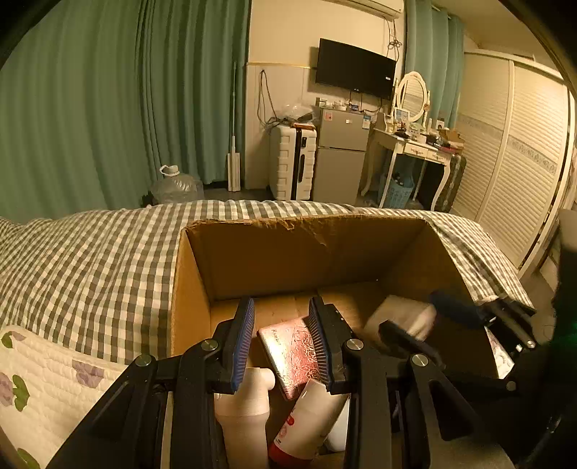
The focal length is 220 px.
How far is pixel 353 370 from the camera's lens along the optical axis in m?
0.065

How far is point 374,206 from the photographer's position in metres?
1.809

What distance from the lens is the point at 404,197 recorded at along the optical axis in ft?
5.499

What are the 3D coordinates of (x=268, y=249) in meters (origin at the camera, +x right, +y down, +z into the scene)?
(-0.009, 0.002, 0.169)

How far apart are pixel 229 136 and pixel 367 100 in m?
1.256

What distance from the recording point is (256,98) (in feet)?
4.908

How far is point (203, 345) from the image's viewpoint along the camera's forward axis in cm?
7.6

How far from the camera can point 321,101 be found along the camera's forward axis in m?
1.424

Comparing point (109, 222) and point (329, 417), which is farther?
point (109, 222)

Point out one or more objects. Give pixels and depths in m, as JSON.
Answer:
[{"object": "small fridge", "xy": [340, 158], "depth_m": 1.510}, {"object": "dressing table", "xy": [414, 144], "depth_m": 1.367}, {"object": "checked bedspread", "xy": [91, 259], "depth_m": 0.222}, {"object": "white bottle", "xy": [244, 404], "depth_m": 0.123}, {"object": "suitcase", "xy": [292, 161], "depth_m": 1.456}, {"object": "red rose-patterned booklet", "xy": [292, 357], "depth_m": 0.170}]

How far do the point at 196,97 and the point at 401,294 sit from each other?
1939mm

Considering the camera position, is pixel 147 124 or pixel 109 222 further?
pixel 147 124

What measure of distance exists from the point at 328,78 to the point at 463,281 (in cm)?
186.1

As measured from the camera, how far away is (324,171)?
1.548m

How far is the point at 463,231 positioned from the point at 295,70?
5.641 feet

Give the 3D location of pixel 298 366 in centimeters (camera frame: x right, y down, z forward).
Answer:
(1.6, 9.9, 16.6)

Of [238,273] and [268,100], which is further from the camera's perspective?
[268,100]

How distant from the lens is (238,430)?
0.112m
